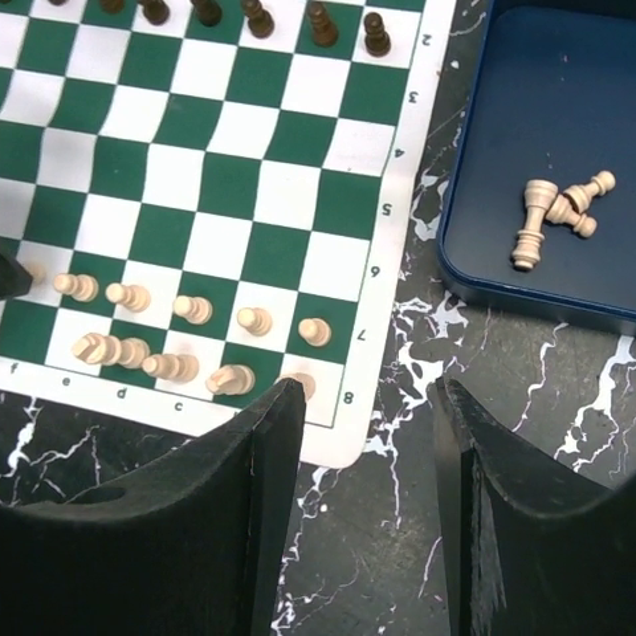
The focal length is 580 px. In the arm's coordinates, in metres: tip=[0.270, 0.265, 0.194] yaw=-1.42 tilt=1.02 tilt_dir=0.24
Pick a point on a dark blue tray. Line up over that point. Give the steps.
Dark blue tray: at (627, 316)
Where the gripper would land: (420, 398)
Gap right in the image ≈ 0.103 m
Gap up in the image ≈ 0.037 m
Image right, in the arm's axes = (cos(yaw), sin(yaw)) = (cos(-1.42), sin(-1.42)) = (0.150, -0.989)
Image up, in the arm's axes = (-sin(yaw), cos(yaw)) = (0.989, 0.150)
Move = gap right · image right + gap up · image up = 0.103 · (0.150, -0.989) + 0.037 · (0.989, 0.150) = (0.052, -0.096) m
Goal = tip + move = (0.270, 0.265) + (0.052, -0.096) = (0.322, 0.169) m
Distance to move = √(0.052² + (-0.096)²) = 0.109 m
Lined up before the move (within 0.02 m)? 0.109 ≥ 0.02, so no
